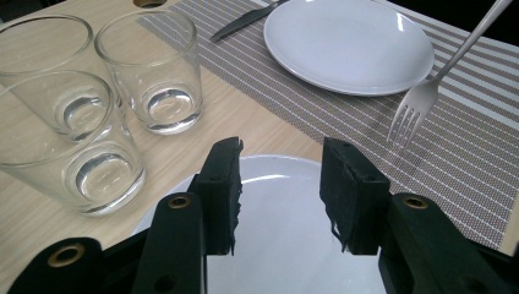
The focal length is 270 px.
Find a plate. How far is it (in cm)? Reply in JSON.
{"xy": [348, 44], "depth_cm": 33.3}
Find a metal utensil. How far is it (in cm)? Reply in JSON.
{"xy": [256, 15], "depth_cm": 36.6}
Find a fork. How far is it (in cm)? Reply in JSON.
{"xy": [420, 98], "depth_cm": 22.3}
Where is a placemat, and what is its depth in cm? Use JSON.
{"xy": [457, 168], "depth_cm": 23.9}
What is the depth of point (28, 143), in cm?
17.5
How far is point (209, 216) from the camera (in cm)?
8.0
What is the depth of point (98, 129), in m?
0.147
